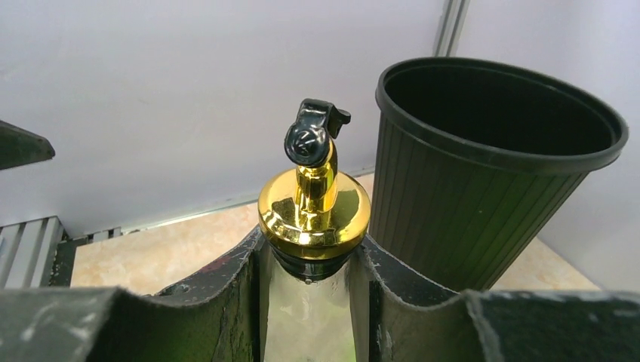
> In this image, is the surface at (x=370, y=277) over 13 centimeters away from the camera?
No
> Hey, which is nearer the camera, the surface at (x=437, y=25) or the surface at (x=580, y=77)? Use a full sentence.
Weighing the surface at (x=437, y=25) against the surface at (x=580, y=77) for camera distance, the nearer is the surface at (x=580, y=77).
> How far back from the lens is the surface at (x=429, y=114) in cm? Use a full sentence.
The camera's distance to the surface at (x=429, y=114) comes out to 45.1 centimeters.
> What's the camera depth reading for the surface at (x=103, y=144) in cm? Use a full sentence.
The surface at (x=103, y=144) sits 49.7 centimeters from the camera.
